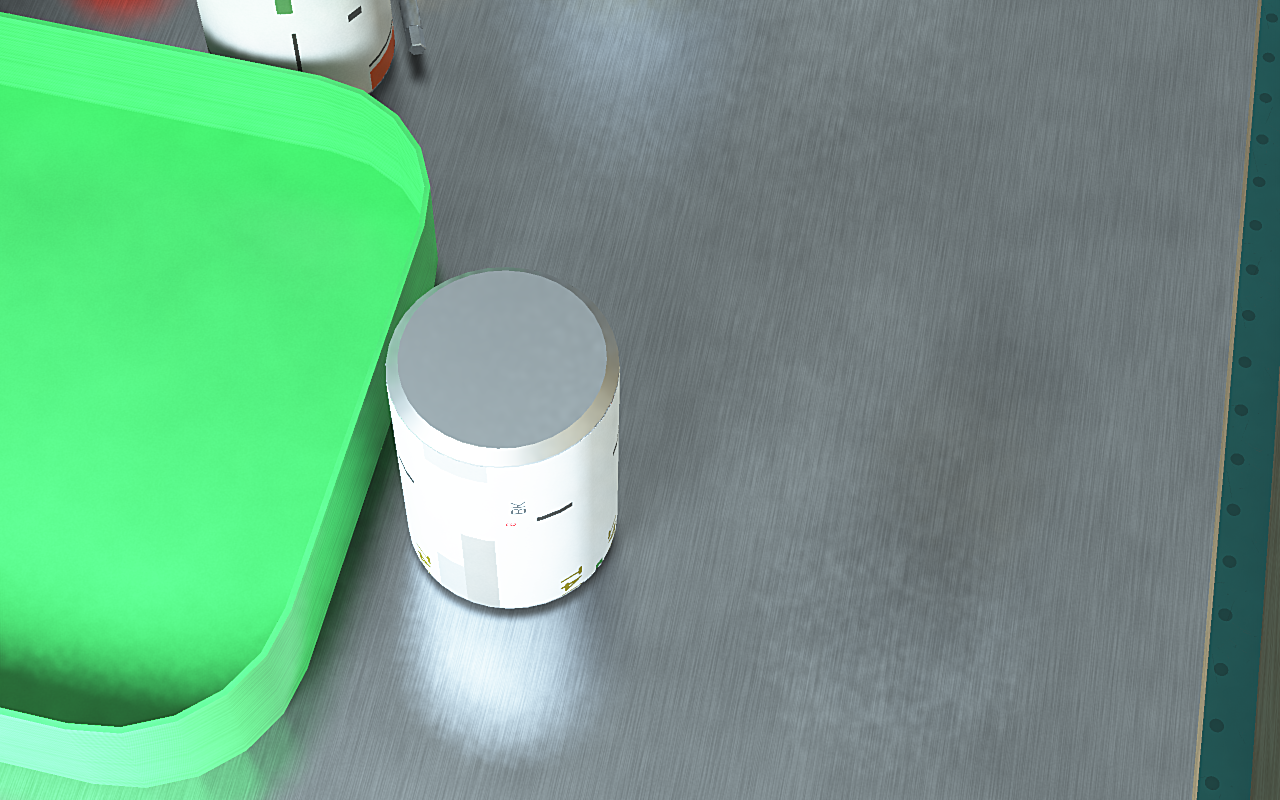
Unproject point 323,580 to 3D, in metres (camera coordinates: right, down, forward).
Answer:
(-0.108, 0.062, 0.776)

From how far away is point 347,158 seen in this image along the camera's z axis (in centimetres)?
88.6

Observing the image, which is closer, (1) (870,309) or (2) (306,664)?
(2) (306,664)

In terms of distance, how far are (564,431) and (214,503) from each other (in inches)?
6.62

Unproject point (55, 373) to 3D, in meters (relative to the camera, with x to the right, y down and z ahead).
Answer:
(-0.215, -0.010, 0.834)

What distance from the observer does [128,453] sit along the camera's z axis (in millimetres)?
818

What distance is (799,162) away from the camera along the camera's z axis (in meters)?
0.89

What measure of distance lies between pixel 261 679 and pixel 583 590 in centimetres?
12.1

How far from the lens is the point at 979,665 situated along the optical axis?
0.78m

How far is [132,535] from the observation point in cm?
80.1

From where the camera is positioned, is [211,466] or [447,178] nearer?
[211,466]

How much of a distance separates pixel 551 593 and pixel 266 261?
0.591 ft

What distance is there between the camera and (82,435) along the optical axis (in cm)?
82.1

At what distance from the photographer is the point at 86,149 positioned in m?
0.89

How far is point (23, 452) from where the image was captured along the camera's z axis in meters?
0.82

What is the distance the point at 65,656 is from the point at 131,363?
4.65 inches

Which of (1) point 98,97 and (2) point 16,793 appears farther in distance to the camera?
(1) point 98,97
